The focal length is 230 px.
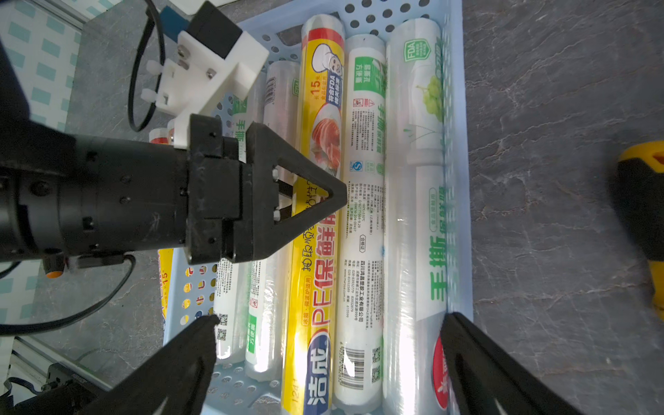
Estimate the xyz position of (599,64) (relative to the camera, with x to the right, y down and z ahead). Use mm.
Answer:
(217, -102, 184)

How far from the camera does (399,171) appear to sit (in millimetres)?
193

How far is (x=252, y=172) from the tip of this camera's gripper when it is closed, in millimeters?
82

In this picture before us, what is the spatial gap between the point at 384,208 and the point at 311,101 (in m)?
0.105

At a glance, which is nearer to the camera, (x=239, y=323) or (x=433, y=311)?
(x=433, y=311)

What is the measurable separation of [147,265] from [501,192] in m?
0.486

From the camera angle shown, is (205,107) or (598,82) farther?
(598,82)

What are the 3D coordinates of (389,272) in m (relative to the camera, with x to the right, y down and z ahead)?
(0.051, 0.054, 0.189)

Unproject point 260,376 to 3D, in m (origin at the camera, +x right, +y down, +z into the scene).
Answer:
(-0.063, 0.155, 0.222)

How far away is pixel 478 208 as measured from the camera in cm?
20.5

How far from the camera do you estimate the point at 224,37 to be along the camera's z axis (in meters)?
0.156

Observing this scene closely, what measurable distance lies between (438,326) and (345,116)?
175 mm

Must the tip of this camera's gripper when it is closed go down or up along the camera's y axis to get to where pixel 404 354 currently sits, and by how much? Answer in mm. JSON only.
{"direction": "down", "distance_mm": 57}

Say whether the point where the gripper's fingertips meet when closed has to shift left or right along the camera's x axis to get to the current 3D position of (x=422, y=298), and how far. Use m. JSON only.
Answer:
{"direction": "right", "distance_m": 0.071}

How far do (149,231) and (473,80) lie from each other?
278mm

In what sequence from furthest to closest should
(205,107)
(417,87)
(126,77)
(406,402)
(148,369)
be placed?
(126,77) → (417,87) → (406,402) → (205,107) → (148,369)

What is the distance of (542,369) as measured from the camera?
0.175m

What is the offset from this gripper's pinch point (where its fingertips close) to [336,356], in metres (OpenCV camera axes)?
(0.007, 0.066, 0.094)

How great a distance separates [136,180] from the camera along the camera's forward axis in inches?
4.48

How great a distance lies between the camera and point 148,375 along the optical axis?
6.4 centimetres

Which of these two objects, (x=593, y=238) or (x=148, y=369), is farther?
(x=593, y=238)

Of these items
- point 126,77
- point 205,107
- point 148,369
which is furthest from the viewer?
point 126,77

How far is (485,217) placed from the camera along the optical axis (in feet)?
0.660

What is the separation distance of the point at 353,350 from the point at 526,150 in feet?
0.693

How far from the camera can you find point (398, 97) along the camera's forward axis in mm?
200

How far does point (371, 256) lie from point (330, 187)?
70mm

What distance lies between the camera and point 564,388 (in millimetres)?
169
